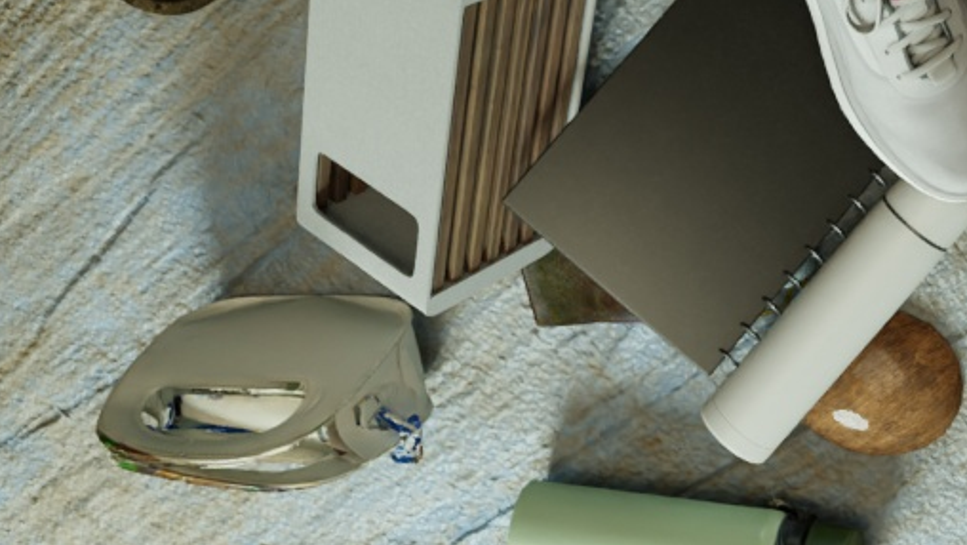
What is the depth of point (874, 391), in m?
1.101
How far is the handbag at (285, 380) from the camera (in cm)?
113.1
